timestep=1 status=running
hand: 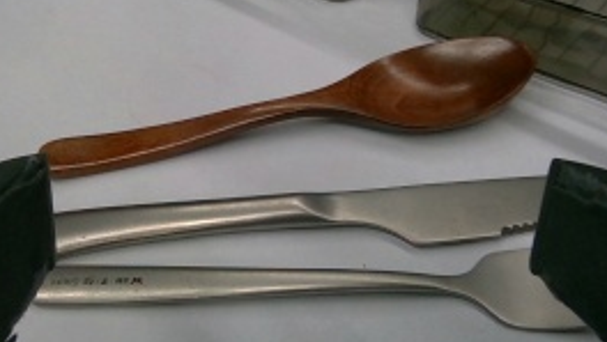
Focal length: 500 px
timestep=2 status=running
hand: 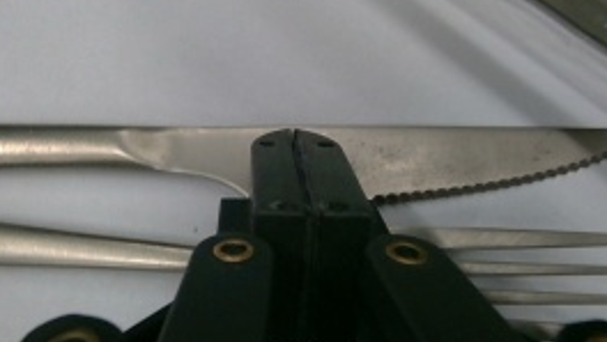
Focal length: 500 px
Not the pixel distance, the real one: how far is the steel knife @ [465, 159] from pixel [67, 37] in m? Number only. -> 0.106
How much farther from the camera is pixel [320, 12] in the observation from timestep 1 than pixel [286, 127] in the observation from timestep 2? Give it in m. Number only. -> 0.110
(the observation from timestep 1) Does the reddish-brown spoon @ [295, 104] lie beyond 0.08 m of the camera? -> yes
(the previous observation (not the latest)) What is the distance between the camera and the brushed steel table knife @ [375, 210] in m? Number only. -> 0.162
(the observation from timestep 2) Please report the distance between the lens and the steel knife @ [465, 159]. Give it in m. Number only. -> 0.124
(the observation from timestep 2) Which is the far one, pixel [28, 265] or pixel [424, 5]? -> pixel [424, 5]
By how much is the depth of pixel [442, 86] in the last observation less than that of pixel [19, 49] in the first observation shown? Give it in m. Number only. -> 0.100
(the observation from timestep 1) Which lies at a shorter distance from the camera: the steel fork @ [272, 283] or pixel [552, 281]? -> pixel [552, 281]
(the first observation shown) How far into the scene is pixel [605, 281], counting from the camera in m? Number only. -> 0.080
